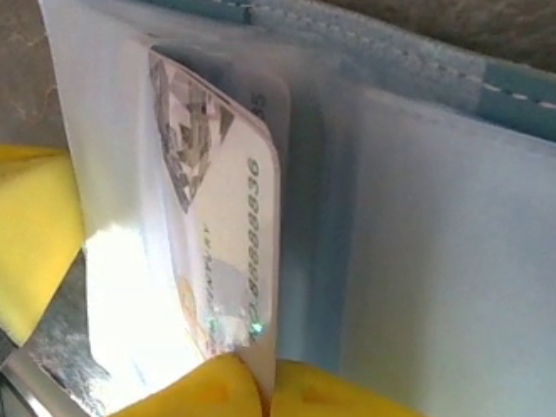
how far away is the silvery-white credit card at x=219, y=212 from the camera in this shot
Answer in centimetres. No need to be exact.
About 9 cm.
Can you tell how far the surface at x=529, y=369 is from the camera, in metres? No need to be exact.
About 0.08 m.
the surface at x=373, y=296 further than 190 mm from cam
No.
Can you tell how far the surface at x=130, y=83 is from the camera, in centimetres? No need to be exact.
About 11 cm.
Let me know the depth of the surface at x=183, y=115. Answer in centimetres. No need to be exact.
About 9 cm.
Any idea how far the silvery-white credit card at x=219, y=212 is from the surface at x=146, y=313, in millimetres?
About 52 mm.
